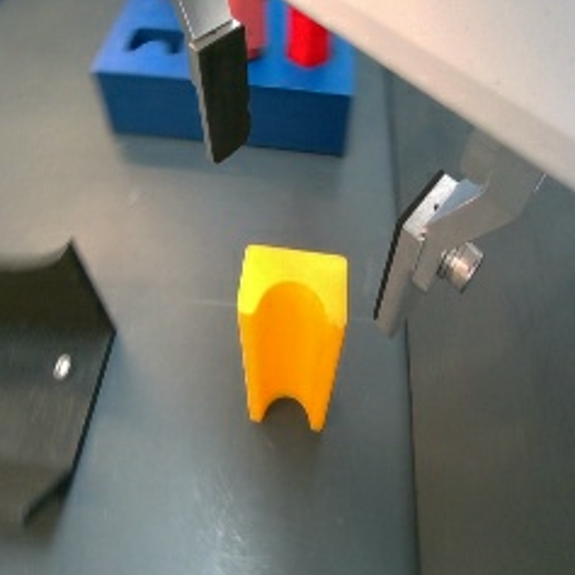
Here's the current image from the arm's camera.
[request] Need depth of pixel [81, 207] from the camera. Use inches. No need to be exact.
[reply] 13 in
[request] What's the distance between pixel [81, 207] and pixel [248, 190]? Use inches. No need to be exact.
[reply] 6 in
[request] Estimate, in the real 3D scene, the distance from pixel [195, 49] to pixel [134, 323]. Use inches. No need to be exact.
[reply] 7 in
